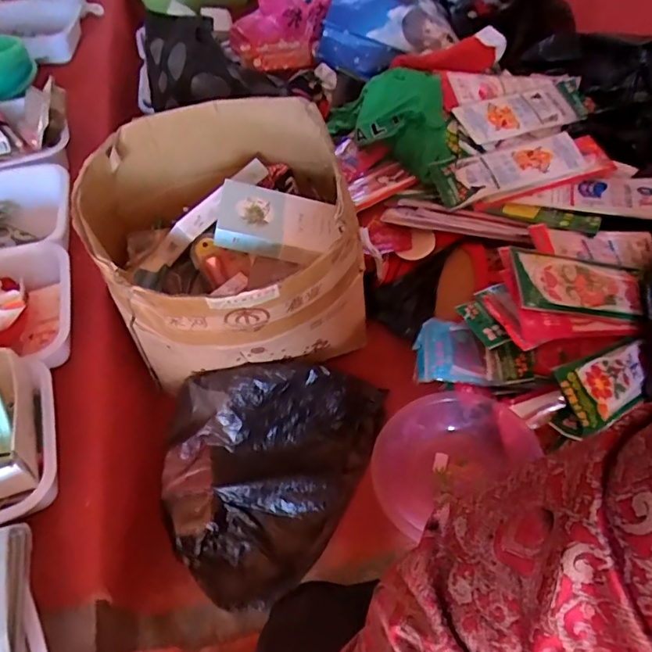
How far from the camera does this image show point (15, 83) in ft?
3.33

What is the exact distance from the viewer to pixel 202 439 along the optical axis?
29.84 inches

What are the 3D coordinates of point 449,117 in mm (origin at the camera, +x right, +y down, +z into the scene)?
(243, -412, 982)

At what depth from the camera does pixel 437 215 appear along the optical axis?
36.43 inches

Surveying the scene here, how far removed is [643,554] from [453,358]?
61.3 centimetres

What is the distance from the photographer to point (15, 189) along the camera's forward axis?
2.883 ft

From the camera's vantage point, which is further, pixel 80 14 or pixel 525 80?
pixel 80 14

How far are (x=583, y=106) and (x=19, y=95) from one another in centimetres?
119.4

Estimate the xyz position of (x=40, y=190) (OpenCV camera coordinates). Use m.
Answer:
(-0.506, -0.240, 0.879)

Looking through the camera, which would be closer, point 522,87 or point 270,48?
point 522,87

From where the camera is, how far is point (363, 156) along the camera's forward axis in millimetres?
1060

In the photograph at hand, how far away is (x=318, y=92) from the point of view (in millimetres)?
1251

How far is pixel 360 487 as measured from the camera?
76.8 cm

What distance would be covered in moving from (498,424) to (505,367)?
0.09m

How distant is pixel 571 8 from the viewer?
1.28 m

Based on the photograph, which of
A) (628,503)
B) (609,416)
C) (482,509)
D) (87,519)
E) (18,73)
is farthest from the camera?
(18,73)

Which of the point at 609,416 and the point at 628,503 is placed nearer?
the point at 628,503

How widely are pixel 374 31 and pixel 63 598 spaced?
1.30 m

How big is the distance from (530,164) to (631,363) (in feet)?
1.34

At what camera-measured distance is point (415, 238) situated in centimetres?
90.5

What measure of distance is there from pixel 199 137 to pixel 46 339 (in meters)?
0.44

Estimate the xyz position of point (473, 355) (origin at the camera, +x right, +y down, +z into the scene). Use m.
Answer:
(0.232, 0.046, 0.782)

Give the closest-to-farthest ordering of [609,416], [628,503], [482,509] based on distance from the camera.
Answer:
[628,503], [482,509], [609,416]
